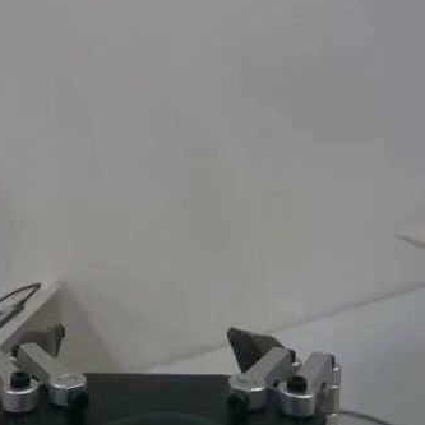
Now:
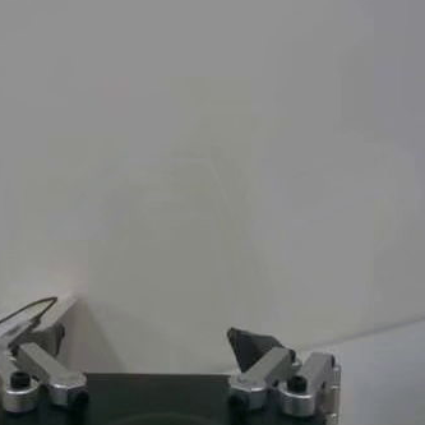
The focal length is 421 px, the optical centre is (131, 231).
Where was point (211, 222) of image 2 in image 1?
[191, 204]
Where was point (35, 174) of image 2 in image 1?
[14, 161]
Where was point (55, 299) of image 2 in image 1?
[38, 285]
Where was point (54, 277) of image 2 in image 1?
[37, 265]
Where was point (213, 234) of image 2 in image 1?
[194, 215]
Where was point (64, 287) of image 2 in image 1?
[48, 275]
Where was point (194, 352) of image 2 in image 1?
[178, 334]
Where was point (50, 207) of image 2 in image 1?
[30, 194]
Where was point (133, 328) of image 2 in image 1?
[117, 312]
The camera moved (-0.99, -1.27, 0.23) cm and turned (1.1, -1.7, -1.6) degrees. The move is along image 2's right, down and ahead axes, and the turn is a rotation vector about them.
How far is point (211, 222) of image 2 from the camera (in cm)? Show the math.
Same point in image 1: (191, 204)
Lens distortion: small
Without the rotation = (191, 204) rotated by (-1.1, 1.7, 1.6) degrees = (204, 214)
Parallax in y = 214 - 222 = -8 px, too small to triangulate
Estimated depth ≈ 65.9 cm
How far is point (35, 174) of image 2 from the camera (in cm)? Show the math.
Same point in image 1: (14, 161)
Lens distortion: small
Without the rotation = (14, 161) rotated by (-1.1, 1.7, 1.6) degrees = (30, 167)
Parallax in y = 167 - 174 = -7 px, too small to triangulate
Estimated depth ≈ 70.4 cm
